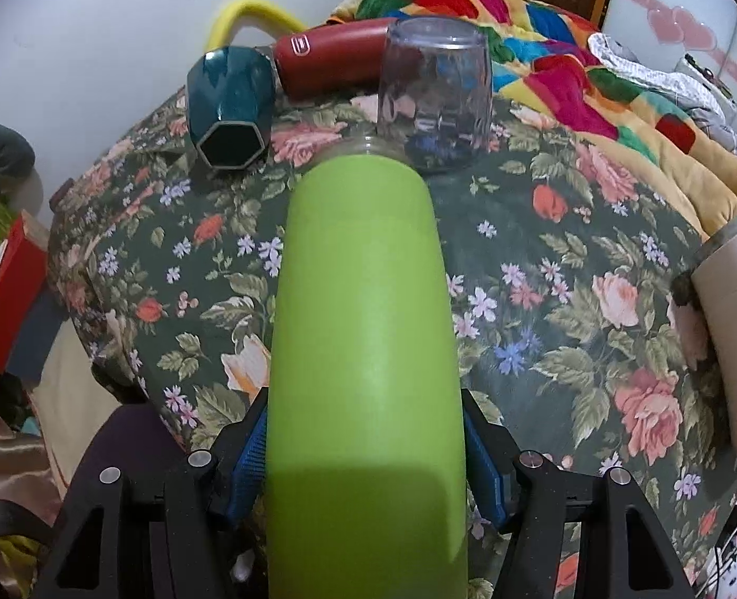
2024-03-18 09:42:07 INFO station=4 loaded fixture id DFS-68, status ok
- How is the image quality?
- The image is a bit soft and grainy, but objects are still easy to make out.
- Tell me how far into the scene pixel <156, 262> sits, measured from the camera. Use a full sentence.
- Pixel <156, 262> lies at roughly 0.178 m from the camera.
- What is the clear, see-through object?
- It is a transparent cup standing upside down.
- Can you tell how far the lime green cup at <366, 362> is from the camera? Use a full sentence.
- The z-distance from the camera to the lime green cup at <366, 362> is 0.081 m.
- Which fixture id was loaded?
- DFS-68
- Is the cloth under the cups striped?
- No, it has a floral pattern.
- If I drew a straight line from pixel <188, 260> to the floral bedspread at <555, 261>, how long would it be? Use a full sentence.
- A string stretched from pixel <188, 260> to the floral bedspread at <555, 261> would measure 0.210 m.
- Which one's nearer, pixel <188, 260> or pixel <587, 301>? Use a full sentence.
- In the comparison between pixel <188, 260> and pixel <587, 301>, the closer to the camera is pixel <587, 301>.
